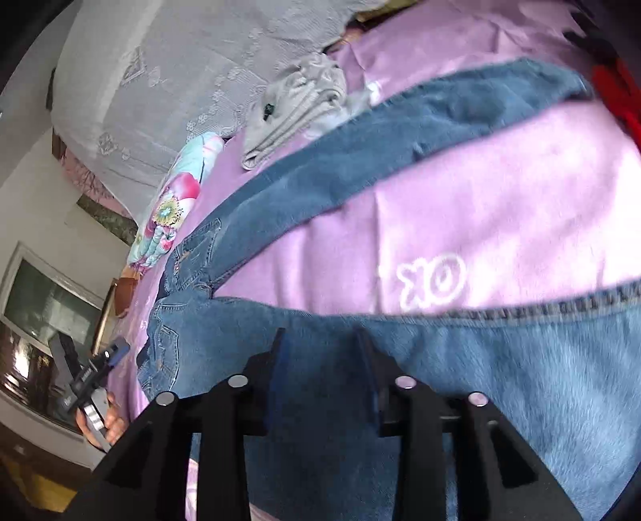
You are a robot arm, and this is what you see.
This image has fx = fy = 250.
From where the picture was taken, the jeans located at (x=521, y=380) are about 6.9 cm away.
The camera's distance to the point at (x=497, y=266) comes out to 9.8 cm.
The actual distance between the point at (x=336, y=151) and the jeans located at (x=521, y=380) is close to 24.9 cm.
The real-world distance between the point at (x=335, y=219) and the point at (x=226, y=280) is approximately 15.2 cm.
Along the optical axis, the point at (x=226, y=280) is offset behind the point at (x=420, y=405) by 20.8 cm.
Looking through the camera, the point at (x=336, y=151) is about 23.7 cm away.
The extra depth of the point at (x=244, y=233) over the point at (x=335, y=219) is 6.0 cm.
